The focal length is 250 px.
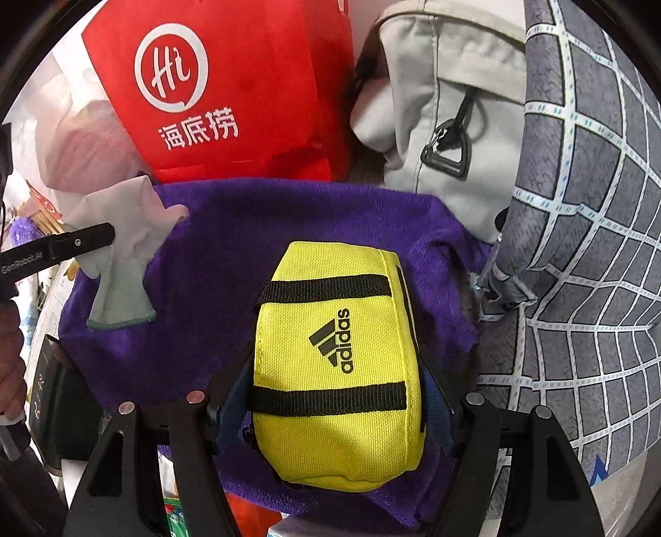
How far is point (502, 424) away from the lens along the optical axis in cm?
6.1

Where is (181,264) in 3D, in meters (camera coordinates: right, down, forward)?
(-0.139, -0.015, 0.198)

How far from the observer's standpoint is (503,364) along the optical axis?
0.107 meters

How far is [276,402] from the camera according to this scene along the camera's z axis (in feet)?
0.279

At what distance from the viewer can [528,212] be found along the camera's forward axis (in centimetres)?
8.8

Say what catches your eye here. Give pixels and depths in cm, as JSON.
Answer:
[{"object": "yellow fabric pouch", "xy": [336, 372], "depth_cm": 9.0}, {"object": "purple towel", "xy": [231, 231], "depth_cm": 20.8}]

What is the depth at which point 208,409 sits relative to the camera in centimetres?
6.6

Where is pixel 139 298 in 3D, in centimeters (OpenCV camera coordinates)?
(-16.2, 1.5, 16.4)

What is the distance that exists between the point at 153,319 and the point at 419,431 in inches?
8.11

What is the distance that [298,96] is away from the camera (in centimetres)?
13.5

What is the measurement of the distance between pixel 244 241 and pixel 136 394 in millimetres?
156

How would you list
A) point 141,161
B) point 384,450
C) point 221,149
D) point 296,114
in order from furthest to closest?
point 141,161
point 221,149
point 296,114
point 384,450

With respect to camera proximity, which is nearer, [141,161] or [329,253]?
[329,253]

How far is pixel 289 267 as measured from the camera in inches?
4.65

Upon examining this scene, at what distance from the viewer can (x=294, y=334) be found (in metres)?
0.101

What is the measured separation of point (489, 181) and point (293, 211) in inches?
5.76

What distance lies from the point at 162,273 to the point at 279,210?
0.123 meters

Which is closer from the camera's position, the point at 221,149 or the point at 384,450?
the point at 384,450
